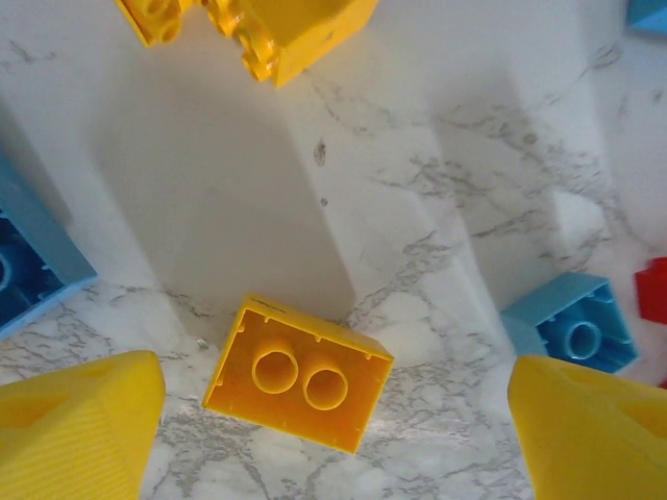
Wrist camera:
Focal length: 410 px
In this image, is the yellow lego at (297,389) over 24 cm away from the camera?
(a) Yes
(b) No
(b)
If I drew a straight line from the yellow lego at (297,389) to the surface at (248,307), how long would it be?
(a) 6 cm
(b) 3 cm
(b)
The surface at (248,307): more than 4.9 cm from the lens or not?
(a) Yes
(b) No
(a)
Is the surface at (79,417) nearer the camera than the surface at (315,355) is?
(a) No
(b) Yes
(b)
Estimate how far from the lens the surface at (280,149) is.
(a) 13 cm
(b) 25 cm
(a)
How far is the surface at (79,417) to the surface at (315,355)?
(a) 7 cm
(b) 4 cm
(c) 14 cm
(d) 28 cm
(a)
